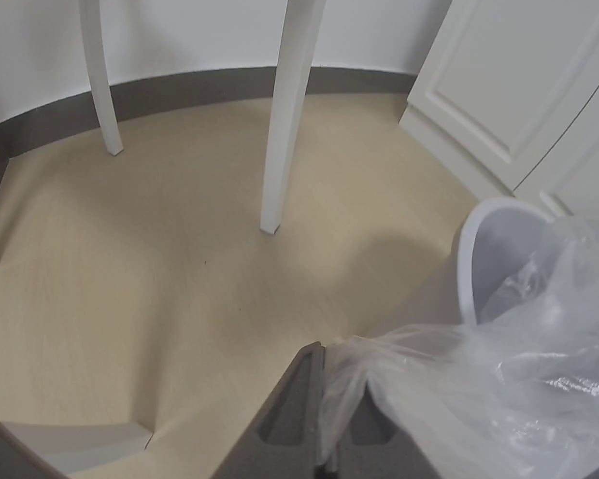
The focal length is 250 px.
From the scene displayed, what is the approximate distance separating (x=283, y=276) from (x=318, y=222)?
121 mm

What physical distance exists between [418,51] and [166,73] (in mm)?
868

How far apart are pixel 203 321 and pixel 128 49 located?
21.85 inches

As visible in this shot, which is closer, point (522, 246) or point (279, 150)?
point (522, 246)

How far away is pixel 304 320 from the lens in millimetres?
331

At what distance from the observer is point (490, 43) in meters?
0.365

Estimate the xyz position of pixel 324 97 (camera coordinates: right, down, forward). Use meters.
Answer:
(0.075, -0.452, 0.721)

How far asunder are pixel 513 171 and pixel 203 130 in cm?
73.3

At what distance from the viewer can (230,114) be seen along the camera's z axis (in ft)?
1.873

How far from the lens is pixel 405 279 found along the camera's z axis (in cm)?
39.4

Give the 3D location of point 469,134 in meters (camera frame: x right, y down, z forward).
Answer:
(0.429, -0.264, 0.514)

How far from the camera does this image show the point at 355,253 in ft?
1.333

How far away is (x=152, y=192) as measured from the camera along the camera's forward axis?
1.310 ft

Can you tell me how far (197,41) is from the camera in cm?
44.1

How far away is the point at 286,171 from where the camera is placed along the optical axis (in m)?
0.307

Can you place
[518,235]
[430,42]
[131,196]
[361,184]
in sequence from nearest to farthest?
[518,235], [131,196], [361,184], [430,42]

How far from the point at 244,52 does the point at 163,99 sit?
229 mm

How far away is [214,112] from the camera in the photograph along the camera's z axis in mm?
565

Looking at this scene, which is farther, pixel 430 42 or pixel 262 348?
pixel 430 42

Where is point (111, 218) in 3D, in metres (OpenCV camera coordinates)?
(-0.309, -0.029, 0.357)

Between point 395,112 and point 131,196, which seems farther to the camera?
point 395,112

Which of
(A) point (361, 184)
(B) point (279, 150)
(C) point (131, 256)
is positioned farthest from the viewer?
(A) point (361, 184)

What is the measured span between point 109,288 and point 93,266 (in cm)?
4.8
